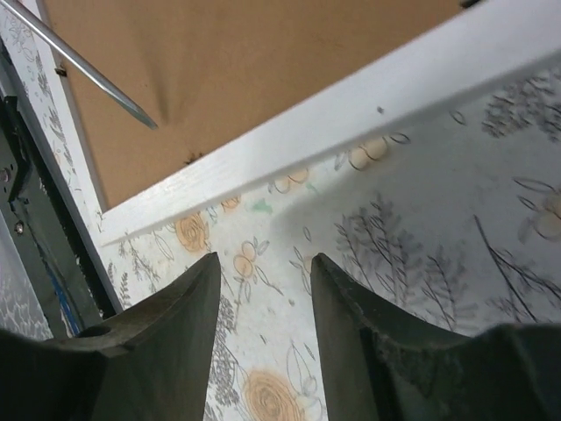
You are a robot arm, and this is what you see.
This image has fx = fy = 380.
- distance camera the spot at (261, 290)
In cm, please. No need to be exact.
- 19cm.
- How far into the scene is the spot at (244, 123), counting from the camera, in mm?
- 148mm.
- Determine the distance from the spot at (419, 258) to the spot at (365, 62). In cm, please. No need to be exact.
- 7cm.
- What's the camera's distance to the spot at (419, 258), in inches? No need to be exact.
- 5in.
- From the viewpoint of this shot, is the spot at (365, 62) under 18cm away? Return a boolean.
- True
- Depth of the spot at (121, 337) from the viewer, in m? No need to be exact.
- 0.07m.
